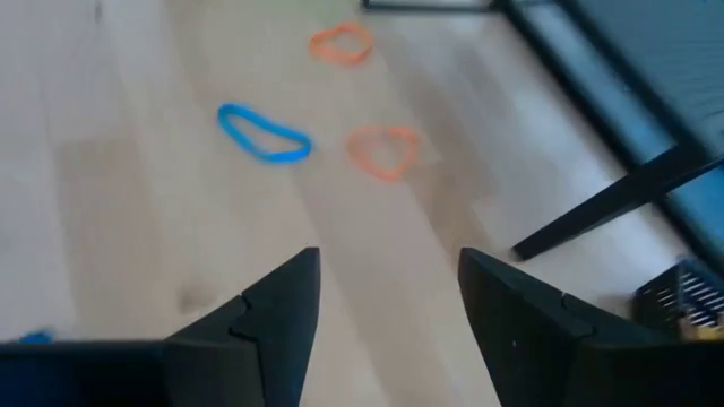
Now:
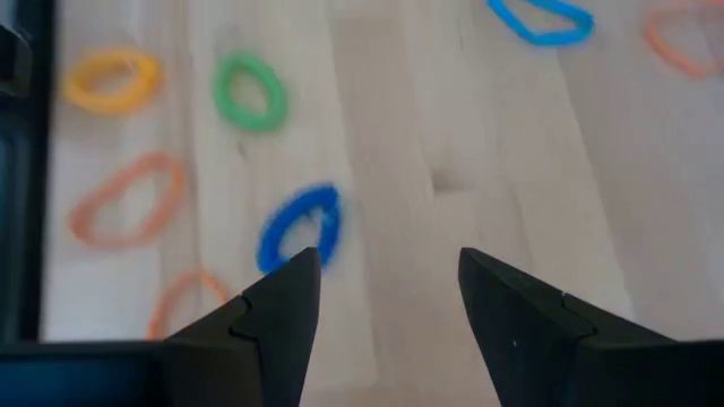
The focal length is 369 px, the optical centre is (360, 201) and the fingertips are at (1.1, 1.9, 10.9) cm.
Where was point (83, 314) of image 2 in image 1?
out of view
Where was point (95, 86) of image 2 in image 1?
out of view
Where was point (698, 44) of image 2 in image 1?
[387, 156]
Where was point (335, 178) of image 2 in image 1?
[51, 313]
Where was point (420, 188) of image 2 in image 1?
[164, 309]
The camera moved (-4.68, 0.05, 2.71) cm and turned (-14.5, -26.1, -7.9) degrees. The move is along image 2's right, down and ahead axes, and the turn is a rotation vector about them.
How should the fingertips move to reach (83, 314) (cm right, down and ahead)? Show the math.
Same point in image 1: out of view, so can't triangulate
Depth ≈ 20.9 cm
Right of the camera ≈ -15.9 cm
Down from the camera ≈ 6.5 cm
From the fingertips = (right, down, depth) - fingertips = (-15.9, 6.5, 20.9) - (1.1, 1.9, 10.9) = (-17.0, 4.6, 10.0) cm
Between the fingers? no
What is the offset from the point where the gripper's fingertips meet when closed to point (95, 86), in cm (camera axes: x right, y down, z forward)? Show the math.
Same point in image 1: out of view, so can't triangulate
Depth ≈ 24.0 cm
Right of the camera ≈ -17.4 cm
Down from the camera ≈ -7.6 cm
From the fingertips = (right, down, depth) - fingertips = (-17.4, -7.6, 24.0) - (1.1, 1.9, 10.9) = (-18.5, -9.5, 13.1) cm
Between the fingers? no
